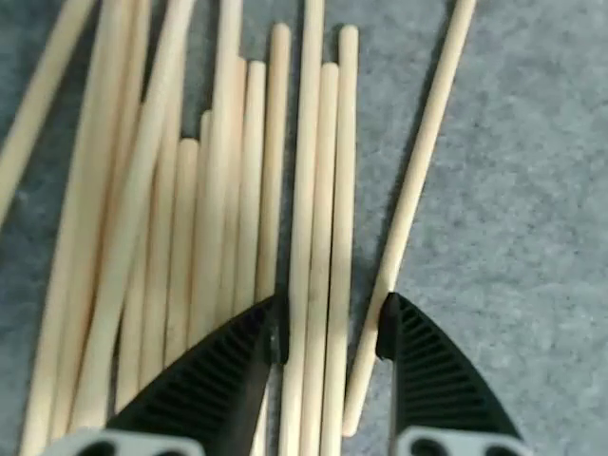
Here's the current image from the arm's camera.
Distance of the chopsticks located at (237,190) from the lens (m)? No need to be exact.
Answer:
0.12 meters
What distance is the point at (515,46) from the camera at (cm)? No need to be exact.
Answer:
14 centimeters
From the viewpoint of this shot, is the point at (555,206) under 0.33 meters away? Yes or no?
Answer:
yes
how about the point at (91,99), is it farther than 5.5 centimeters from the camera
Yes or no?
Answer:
yes
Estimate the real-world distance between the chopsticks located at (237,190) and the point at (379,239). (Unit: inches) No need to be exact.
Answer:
2 inches
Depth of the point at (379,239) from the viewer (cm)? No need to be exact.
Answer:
13 centimeters
